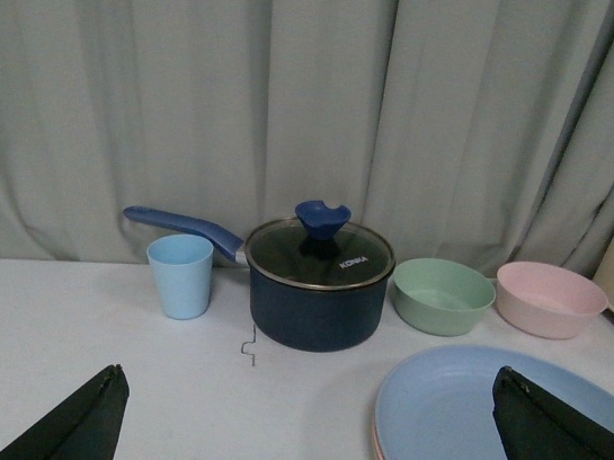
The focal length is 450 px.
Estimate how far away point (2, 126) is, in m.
0.540
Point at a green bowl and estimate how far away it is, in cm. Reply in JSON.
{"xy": [442, 297], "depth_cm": 59.7}
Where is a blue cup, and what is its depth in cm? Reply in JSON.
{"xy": [176, 250], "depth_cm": 55.4}
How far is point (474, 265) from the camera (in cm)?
63.2
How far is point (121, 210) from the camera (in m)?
0.599
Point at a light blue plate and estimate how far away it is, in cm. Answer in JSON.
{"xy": [438, 440], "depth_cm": 39.0}
